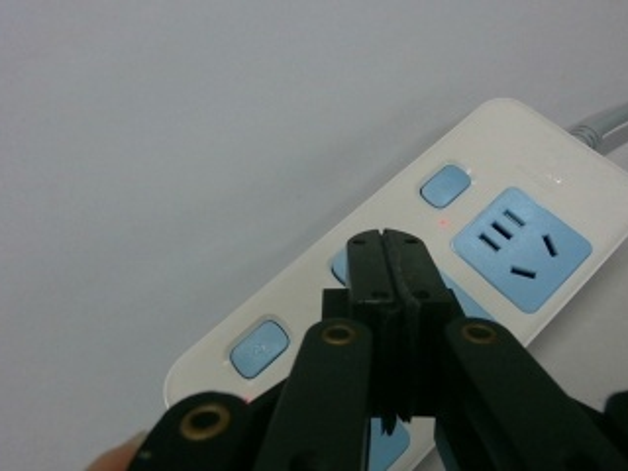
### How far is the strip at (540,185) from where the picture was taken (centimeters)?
14.6 cm

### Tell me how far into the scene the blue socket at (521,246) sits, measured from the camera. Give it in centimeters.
13.7 cm

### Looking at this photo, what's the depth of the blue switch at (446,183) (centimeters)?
15.0 cm

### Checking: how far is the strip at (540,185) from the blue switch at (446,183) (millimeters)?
33 mm

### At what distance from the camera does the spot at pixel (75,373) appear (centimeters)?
16.9 cm

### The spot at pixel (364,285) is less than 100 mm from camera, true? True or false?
true

